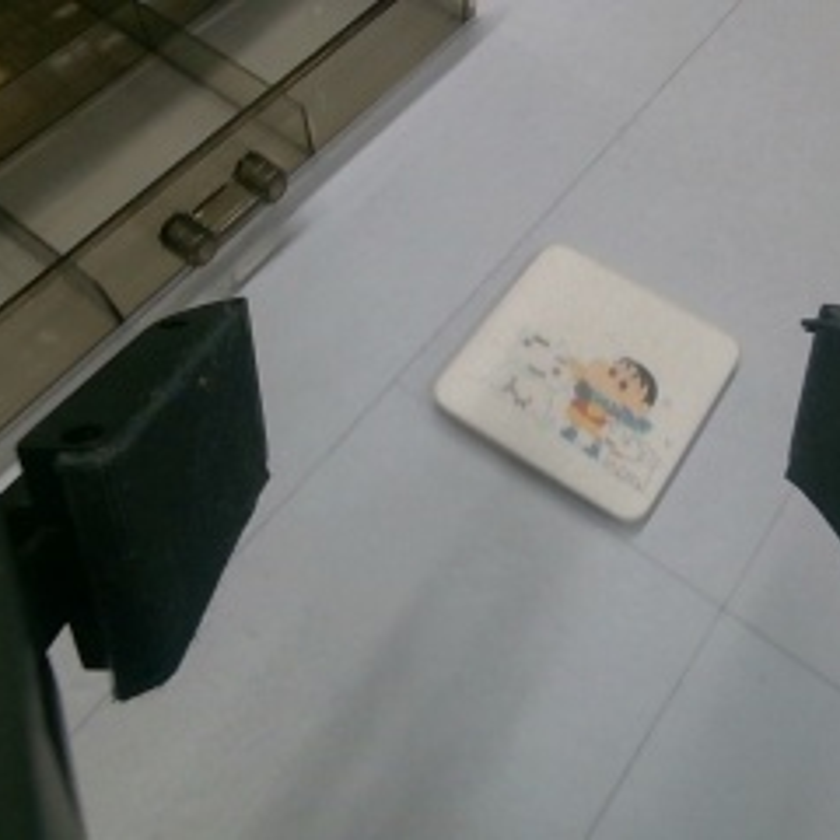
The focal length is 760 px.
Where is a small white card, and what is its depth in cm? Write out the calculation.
Pixel: (586, 376)
Edge pixels: (490, 316), (690, 437)
Apparent span = √((690 - 490)² + (437 - 316)²) = 234 px
Real span ≈ 5.7 cm
Distance from the camera = focal length · real span / apparent span = 760 · 5.7 / 234 = 18.5 cm
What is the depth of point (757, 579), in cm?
16.7
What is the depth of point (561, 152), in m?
0.22
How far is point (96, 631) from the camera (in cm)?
7.7
